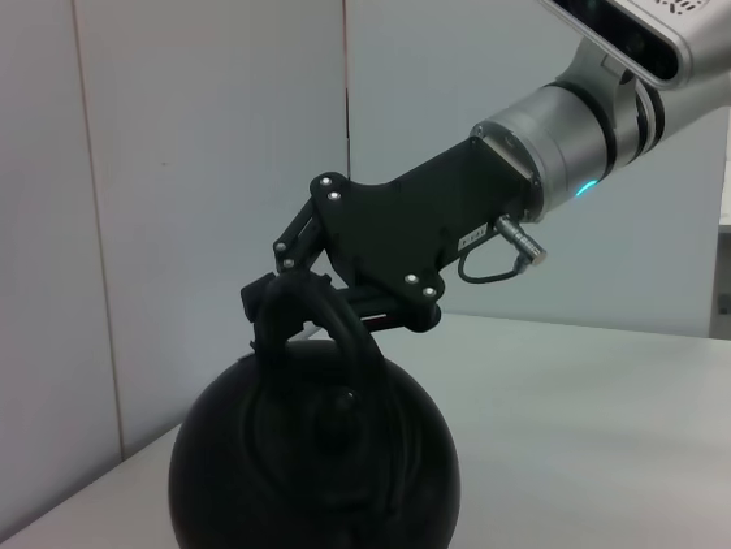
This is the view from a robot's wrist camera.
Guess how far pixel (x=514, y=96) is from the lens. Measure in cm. 83.6 centimetres
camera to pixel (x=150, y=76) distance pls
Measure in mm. 598 millimetres
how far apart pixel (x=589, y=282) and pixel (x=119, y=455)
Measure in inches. 20.2 inches
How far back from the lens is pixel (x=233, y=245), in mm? 716 millimetres
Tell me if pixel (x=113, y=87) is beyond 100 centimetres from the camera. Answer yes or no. No
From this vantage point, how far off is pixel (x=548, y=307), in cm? 87.8 centimetres
